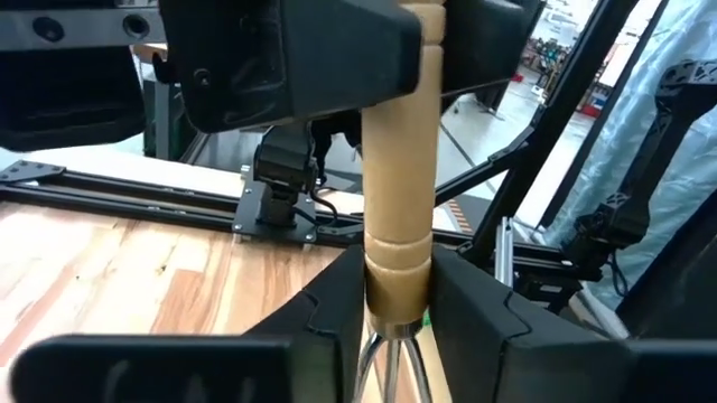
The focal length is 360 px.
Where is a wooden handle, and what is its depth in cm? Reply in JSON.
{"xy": [399, 138], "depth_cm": 7.9}
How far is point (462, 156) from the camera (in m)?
3.559
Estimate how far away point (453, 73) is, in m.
0.083
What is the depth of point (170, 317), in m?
0.412
